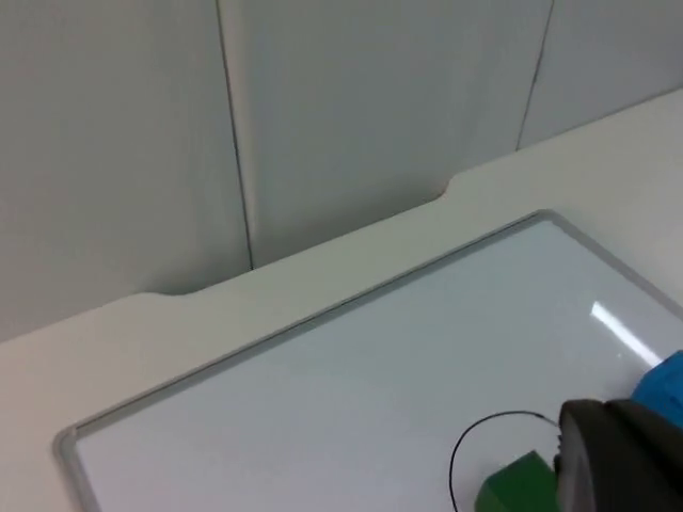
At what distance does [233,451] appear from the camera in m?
0.548

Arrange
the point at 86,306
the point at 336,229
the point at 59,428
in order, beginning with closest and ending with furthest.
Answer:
the point at 59,428 < the point at 86,306 < the point at 336,229

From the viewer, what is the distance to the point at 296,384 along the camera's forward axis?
1.962ft

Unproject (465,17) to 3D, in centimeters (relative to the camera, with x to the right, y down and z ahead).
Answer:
(12.7, -26.5, 69.7)

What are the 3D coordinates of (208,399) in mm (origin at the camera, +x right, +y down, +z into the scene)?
(-122, 117, 583)

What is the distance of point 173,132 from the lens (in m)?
0.592

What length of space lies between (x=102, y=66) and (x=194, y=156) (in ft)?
0.411

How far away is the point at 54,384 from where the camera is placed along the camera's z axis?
595 millimetres

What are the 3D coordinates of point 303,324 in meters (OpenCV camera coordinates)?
(-0.042, 0.057, 0.651)

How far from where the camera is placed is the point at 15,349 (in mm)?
621

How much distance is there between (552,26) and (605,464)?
78.9 centimetres

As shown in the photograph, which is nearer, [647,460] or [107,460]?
[647,460]

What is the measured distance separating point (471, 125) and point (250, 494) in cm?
51.9

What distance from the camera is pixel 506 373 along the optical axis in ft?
2.025

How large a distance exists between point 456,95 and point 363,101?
0.135 m

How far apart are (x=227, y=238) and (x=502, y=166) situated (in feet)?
1.279

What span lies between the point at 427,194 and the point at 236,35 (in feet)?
1.219

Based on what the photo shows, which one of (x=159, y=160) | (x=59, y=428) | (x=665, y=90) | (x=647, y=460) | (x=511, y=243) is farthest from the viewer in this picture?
(x=665, y=90)

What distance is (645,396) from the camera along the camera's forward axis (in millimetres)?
575

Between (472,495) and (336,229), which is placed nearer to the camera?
(472,495)

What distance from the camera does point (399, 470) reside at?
0.541 meters

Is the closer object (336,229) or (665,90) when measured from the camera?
(336,229)

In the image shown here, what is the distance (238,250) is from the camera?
2.406 ft
